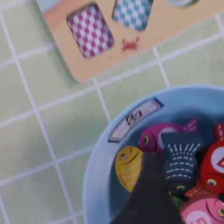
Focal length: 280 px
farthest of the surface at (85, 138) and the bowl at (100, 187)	surface at (85, 138)
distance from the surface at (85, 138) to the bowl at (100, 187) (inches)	2
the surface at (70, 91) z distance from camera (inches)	8
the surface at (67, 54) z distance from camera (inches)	8
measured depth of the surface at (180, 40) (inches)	8
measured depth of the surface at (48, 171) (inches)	8
